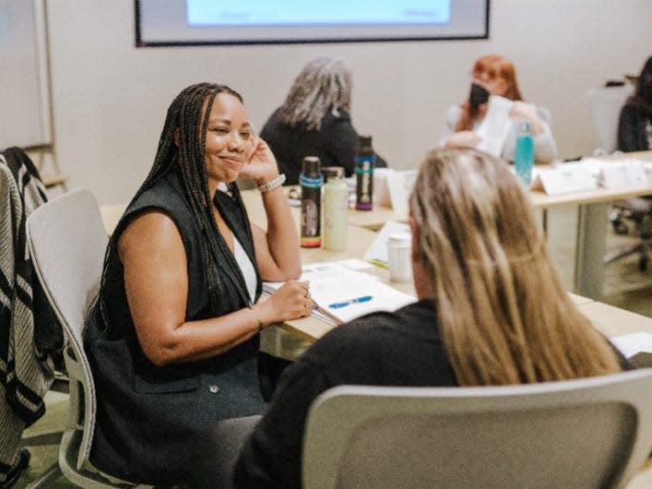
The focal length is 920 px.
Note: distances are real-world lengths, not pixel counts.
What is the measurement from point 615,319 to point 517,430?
1.09 m

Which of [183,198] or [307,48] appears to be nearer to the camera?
[183,198]

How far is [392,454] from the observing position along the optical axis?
1.01 m

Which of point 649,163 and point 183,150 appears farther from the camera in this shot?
point 649,163

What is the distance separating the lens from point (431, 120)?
6.20 m

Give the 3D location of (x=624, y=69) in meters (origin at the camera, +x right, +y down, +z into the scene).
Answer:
(2.29, -1.34, 7.04)

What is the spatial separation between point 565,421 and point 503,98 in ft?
10.7

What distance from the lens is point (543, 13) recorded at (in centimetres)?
650

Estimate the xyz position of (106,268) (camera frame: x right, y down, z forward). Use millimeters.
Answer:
(-450, 48, 1880)

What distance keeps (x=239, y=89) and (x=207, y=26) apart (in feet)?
1.33

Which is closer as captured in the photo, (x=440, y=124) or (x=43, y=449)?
(x=43, y=449)

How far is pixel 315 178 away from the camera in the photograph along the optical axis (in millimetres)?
2584

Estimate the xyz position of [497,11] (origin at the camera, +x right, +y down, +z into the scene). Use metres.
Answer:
(1.17, -1.58, 6.25)

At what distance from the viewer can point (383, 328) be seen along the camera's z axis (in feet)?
3.86

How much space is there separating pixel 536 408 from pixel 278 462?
38cm

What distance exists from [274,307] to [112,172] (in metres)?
3.40

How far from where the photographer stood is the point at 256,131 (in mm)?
5200

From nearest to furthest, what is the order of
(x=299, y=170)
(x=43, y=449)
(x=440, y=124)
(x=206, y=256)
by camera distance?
1. (x=206, y=256)
2. (x=43, y=449)
3. (x=299, y=170)
4. (x=440, y=124)

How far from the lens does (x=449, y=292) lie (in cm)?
113

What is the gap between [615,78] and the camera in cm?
700

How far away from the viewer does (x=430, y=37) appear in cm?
597

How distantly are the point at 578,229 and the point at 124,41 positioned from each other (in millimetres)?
2605

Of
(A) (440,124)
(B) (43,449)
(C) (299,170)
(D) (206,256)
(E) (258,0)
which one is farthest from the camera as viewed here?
(A) (440,124)
